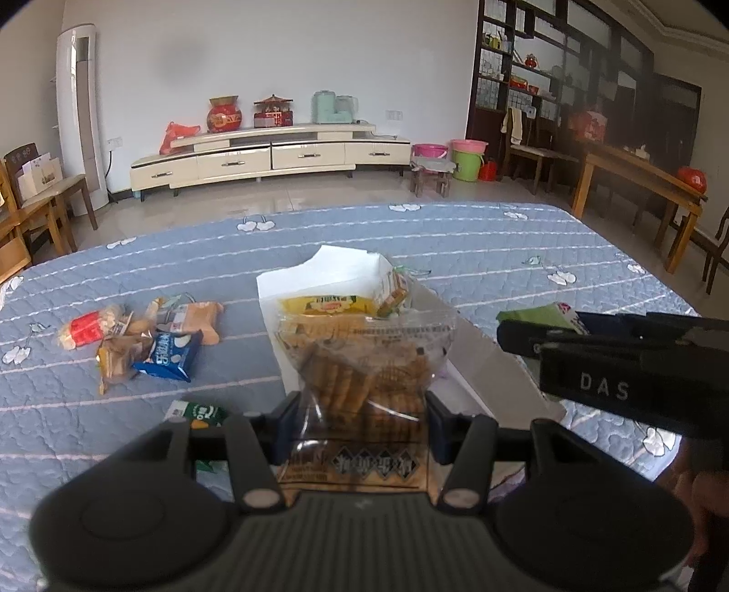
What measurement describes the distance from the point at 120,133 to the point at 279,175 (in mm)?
1372

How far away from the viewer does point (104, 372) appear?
0.765ft

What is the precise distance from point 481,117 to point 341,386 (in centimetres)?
326.6

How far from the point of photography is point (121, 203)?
2.099 metres

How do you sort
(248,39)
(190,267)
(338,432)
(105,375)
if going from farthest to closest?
1. (248,39)
2. (190,267)
3. (105,375)
4. (338,432)

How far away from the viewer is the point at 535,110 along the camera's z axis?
2632mm

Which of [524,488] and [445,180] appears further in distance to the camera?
[445,180]

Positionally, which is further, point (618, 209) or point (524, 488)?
point (618, 209)

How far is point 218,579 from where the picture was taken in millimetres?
39

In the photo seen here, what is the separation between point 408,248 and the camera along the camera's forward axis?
1.639 ft

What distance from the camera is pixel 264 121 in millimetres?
2078

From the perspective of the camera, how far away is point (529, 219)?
0.667 m

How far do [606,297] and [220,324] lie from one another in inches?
21.45

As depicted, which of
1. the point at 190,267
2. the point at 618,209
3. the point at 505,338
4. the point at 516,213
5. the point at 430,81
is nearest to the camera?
the point at 505,338

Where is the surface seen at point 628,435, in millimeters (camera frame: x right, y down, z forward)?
(256, 108, 242)

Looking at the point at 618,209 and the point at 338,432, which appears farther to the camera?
the point at 618,209

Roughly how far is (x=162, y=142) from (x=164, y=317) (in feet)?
8.152

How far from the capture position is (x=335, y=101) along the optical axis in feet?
7.159

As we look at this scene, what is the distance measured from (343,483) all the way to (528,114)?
3662mm

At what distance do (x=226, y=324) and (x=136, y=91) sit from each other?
259.9cm

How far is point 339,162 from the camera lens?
2392 mm

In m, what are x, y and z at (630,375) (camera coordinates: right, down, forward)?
(0.087, 0.017, 0.085)

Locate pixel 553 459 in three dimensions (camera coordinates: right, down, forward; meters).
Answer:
(0.046, 0.033, 0.069)
